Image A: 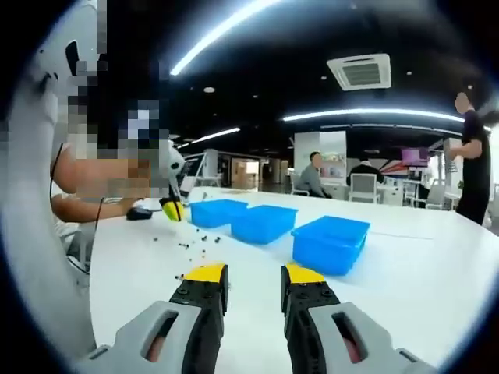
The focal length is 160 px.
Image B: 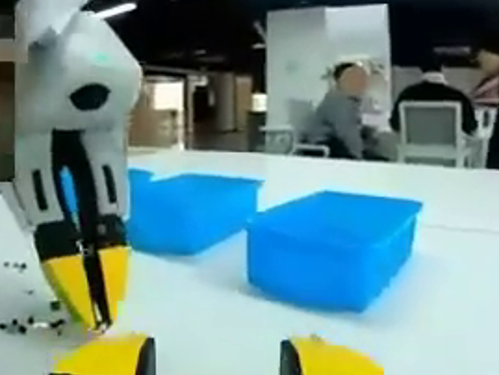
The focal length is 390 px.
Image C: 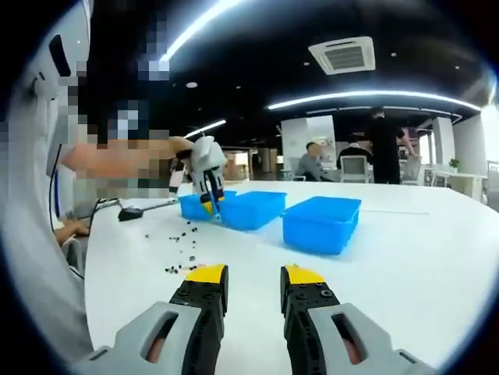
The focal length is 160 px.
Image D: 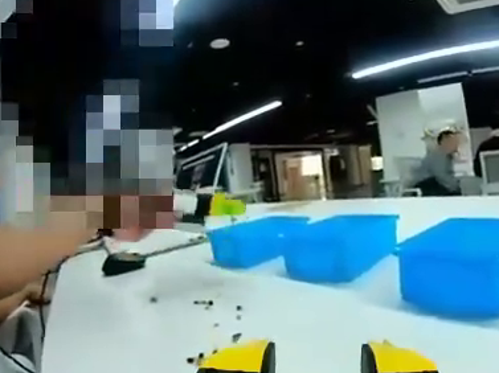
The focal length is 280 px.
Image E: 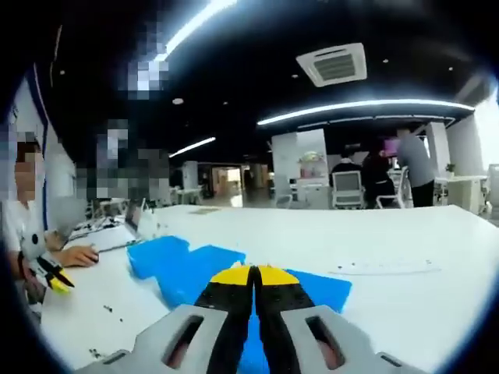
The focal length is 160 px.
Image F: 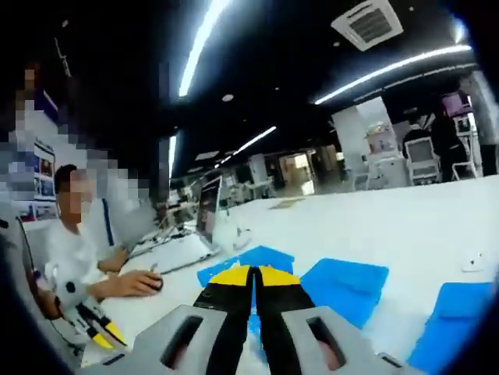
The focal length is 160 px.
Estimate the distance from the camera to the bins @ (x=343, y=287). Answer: 194 mm
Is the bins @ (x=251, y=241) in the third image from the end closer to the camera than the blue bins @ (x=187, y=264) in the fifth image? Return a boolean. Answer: false
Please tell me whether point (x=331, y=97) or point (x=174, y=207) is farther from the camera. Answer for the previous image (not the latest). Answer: point (x=331, y=97)
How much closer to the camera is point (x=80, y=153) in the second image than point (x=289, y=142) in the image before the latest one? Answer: 3973 mm
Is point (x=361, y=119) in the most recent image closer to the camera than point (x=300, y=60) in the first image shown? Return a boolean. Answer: false
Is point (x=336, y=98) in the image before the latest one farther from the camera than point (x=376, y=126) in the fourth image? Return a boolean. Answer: false
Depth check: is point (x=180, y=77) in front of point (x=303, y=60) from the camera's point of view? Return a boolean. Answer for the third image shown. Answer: false
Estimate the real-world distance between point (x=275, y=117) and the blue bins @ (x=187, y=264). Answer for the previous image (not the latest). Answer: 3856 mm
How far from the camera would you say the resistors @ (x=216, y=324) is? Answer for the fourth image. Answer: 251 mm
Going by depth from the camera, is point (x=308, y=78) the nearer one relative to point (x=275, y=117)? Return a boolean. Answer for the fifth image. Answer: true
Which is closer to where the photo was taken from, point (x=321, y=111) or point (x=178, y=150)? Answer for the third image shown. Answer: point (x=178, y=150)
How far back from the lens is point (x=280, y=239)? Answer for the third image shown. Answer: 297 mm
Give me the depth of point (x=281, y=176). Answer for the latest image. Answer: 4528 mm
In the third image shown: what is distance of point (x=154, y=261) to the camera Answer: 212 mm
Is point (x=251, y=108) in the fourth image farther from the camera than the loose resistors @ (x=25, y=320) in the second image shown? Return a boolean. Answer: true
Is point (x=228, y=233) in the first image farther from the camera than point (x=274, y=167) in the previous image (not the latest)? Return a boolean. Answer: false
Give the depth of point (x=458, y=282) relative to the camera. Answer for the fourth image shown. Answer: 167 mm
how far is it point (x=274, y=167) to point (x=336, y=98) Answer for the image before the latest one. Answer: 2463 mm
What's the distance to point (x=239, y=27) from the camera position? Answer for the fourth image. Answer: 2752 mm
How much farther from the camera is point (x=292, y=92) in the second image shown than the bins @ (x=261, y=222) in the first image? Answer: 4115 mm
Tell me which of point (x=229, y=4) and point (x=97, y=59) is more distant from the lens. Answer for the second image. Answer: point (x=229, y=4)
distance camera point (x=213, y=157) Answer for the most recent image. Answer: 4891 mm
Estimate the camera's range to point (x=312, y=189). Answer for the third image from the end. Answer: 4427 mm
